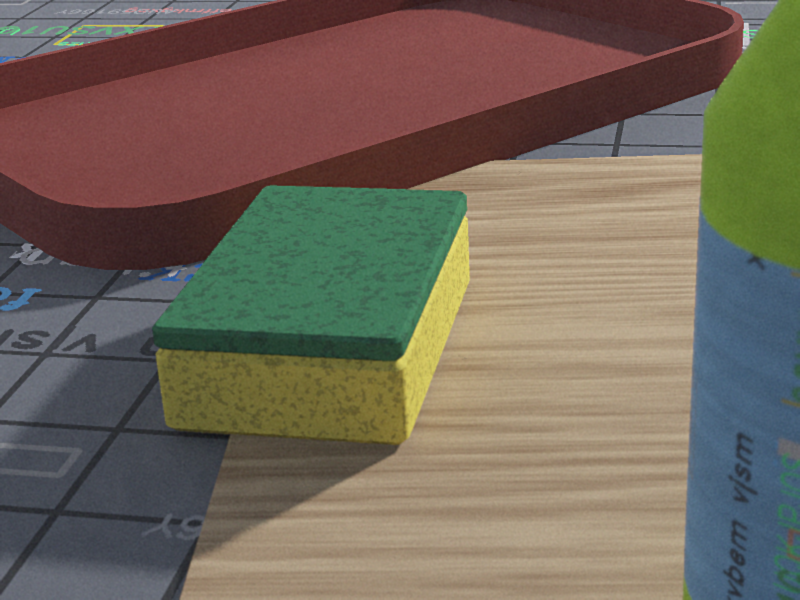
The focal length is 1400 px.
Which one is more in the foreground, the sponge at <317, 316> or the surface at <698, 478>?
the surface at <698, 478>
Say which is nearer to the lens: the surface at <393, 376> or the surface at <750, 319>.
the surface at <750, 319>
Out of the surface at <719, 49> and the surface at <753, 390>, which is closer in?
the surface at <753, 390>
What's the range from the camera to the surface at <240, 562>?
28.7 cm
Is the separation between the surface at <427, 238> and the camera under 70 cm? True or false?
true
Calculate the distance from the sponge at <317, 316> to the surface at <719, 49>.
29.2 cm
